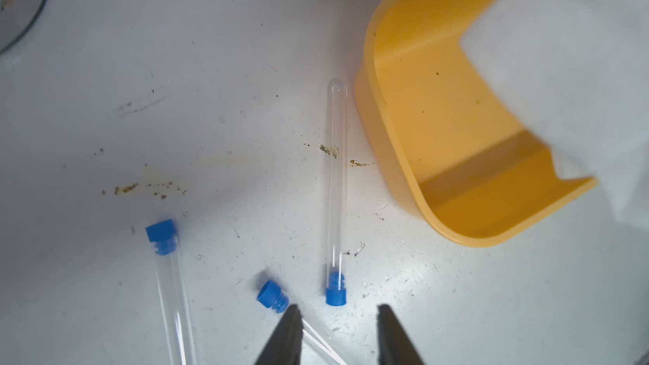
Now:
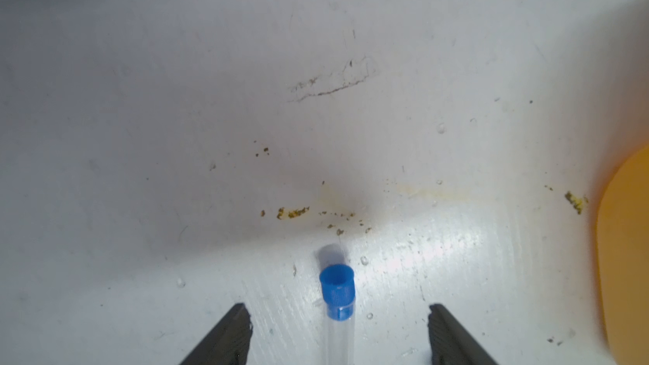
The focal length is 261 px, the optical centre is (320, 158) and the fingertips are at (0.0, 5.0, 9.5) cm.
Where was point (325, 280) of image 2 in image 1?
[151, 229]
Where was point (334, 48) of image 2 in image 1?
[139, 84]
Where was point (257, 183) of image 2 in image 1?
[96, 173]
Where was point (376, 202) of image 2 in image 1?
[187, 172]
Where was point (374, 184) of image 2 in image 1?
[183, 160]
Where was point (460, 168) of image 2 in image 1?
[241, 141]
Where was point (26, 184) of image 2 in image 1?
out of view
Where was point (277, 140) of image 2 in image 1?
[109, 142]
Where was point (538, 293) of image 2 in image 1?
[325, 217]
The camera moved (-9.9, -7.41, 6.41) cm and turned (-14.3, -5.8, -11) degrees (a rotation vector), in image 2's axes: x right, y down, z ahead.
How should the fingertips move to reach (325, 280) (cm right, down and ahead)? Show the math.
Match in image 1: (151, 229)
Lens distortion: small
Corrected for the turn = (151, 229) rotated by (14.3, 5.8, 11) degrees = (186, 132)
Disparity in y = 132 − 280 = -148 px
Pixels from centre = 132 − 158 = -26 px
Depth = (focal length × move down − pixels from centre × move ahead) / disparity = (261 × (-7.41) − (-26) × 6.41) / (-148) = (-1934.01 − (-166.66)) / (-148) = -1767.35 / (-148) = 11.9 cm
Right of the camera ≈ 0.2 cm
Down from the camera ≈ 5.2 cm
From the fingertips = (right, down, depth) − fingertips = (0.2, 5.2, 11.9) − (0.0, 5.0, 9.5) = (0.2, 0.2, 2.4) cm
Between the fingers? no
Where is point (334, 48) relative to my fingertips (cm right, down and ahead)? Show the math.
Match in image 1: (139, 84)
Lens distortion: small
Corrected for the turn = (139, 84) rotated by (14.3, 5.8, 11) degrees = (181, -20)
Disparity in x = 181 − 334 = -153 px
Pixels from centre = 181 − 320 = -139 px
Depth = (focal length × move right − pixels from centre × move ahead) / disparity = (261 × (-9.9) − (-139) × 6.41) / (-153) = (-2583.9 − (-890.99)) / (-153) = -1692.91 / (-153) = 11.1 cm
Right of the camera ≈ 0.6 cm
Down from the camera ≈ -4.4 cm
From the fingertips = (right, down, depth) − fingertips = (0.6, -4.4, 11.1) − (0.0, 5.0, 9.5) = (0.6, -9.4, 1.6) cm
Between the fingers? no
